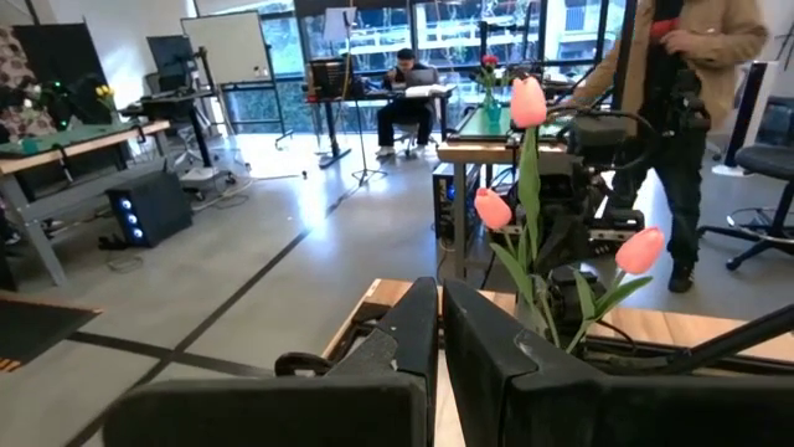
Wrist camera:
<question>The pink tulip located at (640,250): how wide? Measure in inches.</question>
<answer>1.3 in.</answer>
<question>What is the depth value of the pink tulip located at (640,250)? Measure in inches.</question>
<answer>16.2 in.</answer>
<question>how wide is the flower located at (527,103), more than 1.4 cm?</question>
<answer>Yes.</answer>
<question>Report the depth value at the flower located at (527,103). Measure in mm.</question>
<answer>376 mm.</answer>
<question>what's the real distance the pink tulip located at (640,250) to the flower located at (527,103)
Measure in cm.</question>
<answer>19.3 cm.</answer>
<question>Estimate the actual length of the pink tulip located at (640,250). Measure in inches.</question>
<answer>2.1 in.</answer>
